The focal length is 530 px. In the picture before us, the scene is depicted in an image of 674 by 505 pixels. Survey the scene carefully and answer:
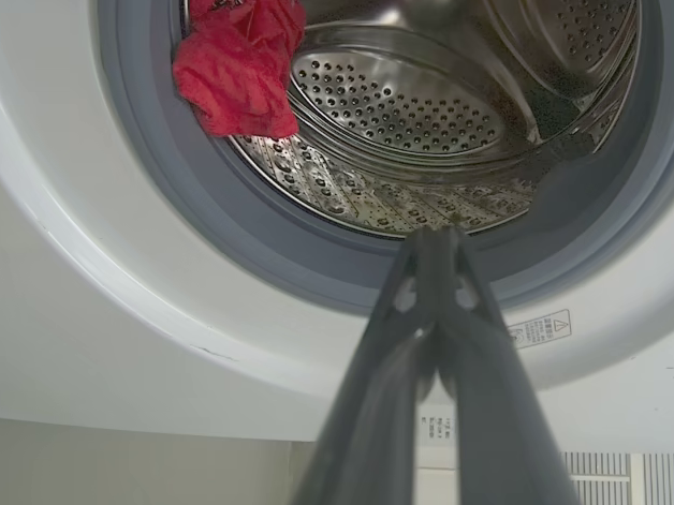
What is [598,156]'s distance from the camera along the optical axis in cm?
34.0

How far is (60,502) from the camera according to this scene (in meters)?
0.776

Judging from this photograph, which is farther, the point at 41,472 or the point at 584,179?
the point at 41,472

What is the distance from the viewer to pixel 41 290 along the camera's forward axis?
42.5 centimetres

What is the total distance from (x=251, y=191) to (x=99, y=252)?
11.1 centimetres

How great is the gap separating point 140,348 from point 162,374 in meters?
0.030

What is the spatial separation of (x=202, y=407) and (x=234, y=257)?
0.507ft

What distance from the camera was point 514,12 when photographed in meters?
0.593

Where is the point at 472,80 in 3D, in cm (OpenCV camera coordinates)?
(17.7, -22.8, 67.0)

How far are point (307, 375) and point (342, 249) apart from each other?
0.106m

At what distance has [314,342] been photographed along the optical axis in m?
0.434

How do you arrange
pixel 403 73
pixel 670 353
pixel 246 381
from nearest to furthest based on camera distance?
pixel 670 353 → pixel 246 381 → pixel 403 73

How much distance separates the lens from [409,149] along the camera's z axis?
0.746 m

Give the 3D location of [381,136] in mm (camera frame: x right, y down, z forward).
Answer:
(61, -162, 737)

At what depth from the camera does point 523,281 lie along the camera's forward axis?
1.168 feet

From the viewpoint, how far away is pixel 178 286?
1.392 feet

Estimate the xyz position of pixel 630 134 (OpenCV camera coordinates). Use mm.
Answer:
(177, -71, 292)

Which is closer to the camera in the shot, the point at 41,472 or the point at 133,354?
the point at 133,354

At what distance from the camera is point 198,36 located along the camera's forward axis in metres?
0.378

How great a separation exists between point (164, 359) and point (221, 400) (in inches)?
2.26

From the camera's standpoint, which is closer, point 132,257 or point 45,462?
point 132,257

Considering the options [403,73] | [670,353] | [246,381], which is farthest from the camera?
[403,73]

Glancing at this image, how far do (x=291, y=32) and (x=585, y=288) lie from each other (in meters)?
0.334
